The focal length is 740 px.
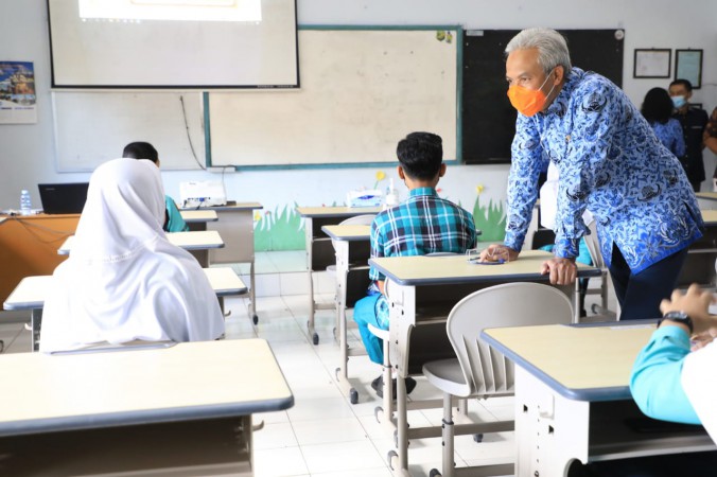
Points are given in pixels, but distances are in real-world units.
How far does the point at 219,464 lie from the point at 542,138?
4.81 feet

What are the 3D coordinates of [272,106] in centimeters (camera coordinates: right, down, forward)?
(-81, -124, 691)

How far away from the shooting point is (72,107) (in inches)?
255

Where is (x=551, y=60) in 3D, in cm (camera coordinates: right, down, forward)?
(57, -52, 217)

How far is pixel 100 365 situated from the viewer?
1604mm

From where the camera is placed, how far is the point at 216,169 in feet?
22.5

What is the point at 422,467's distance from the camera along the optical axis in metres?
2.79

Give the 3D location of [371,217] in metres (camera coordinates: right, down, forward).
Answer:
(0.08, -0.12, 4.37)

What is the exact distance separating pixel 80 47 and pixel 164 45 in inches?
28.2

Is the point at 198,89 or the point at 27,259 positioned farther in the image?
the point at 198,89

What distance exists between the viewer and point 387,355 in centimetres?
289

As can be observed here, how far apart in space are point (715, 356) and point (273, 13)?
624 centimetres

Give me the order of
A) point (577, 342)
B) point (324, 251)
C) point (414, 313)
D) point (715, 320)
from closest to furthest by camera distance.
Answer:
point (715, 320) < point (577, 342) < point (414, 313) < point (324, 251)

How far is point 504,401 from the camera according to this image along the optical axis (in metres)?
3.51

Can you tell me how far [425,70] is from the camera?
718 centimetres

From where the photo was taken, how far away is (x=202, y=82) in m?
6.68

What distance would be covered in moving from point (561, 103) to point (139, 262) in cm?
133

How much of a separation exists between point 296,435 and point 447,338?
0.81m

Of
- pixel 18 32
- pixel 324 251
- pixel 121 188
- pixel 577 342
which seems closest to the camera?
pixel 577 342

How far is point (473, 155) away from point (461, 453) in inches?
190

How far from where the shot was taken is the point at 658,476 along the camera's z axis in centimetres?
150

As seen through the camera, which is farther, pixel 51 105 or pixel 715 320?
pixel 51 105

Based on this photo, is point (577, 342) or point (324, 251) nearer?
point (577, 342)
